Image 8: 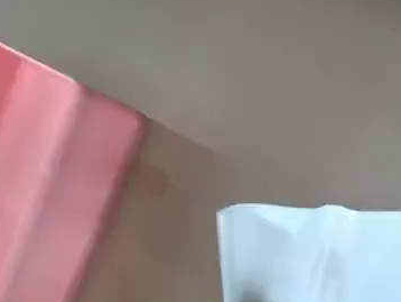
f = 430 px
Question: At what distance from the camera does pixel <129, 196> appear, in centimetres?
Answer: 49.5

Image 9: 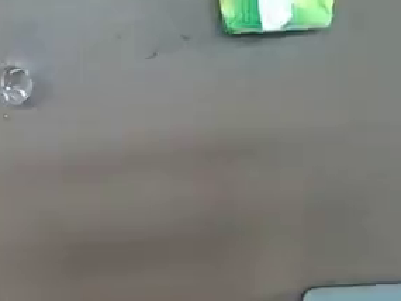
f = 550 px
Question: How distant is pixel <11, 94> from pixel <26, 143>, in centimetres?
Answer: 5.2

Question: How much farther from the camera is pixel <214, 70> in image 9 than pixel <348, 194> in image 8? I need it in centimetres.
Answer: 21.4

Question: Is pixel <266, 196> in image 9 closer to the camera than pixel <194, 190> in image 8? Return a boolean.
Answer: False

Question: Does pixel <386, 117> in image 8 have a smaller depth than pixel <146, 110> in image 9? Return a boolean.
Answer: True

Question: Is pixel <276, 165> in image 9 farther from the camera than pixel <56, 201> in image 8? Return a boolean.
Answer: True

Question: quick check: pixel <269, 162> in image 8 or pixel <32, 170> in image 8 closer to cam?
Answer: pixel <269, 162> in image 8

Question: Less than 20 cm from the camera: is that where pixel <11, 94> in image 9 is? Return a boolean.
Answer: False

